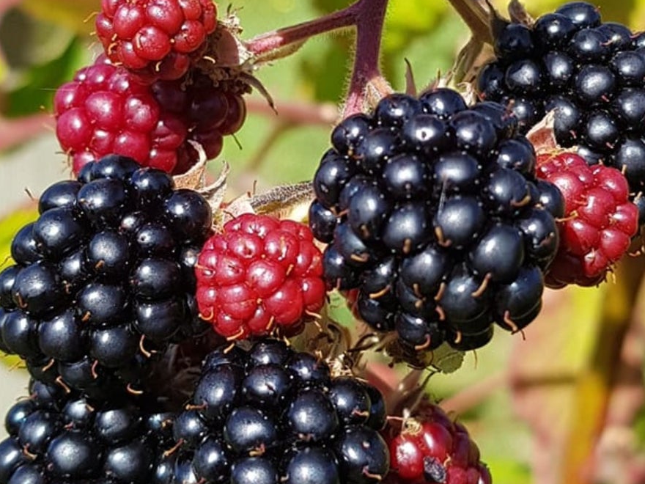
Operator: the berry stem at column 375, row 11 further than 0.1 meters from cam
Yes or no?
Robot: yes
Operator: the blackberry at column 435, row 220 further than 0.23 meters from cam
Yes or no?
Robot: no
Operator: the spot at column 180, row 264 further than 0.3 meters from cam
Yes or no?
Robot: no
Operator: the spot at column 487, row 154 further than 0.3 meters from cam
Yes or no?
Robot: no
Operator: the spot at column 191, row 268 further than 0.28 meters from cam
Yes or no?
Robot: no
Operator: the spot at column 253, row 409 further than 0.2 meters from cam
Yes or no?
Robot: no
